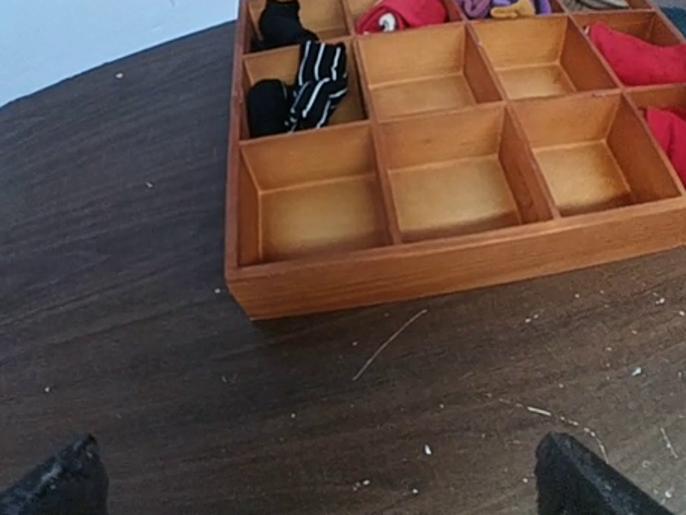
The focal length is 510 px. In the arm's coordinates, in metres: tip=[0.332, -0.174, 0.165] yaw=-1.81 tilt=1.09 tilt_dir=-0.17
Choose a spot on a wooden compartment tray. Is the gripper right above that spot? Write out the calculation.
Wooden compartment tray: pixel (488, 155)
Spot straight below the gripper: (368, 510)
Gap right in the picture ~ 0.091 m
Gap up in the picture ~ 0.210 m
Picture right, in the arm's axes = (cos(yaw), sin(yaw)) = (cos(-1.81), sin(-1.81)) = (-0.237, -0.972)
Picture up, in the arm's axes = (-sin(yaw), cos(yaw)) = (0.972, -0.237)
Move = gap right * picture right + gap up * picture up = 0.091 * (-0.237, -0.972) + 0.210 * (0.972, -0.237) = (0.183, -0.138) m
Target = tip + move = (0.332, -0.174) + (0.183, -0.138) = (0.515, -0.312) m
Distance to move = sqrt(0.183**2 + (-0.138)**2) = 0.229 m
Lined up (within 0.02 m)? 0.229 >= 0.02, so no
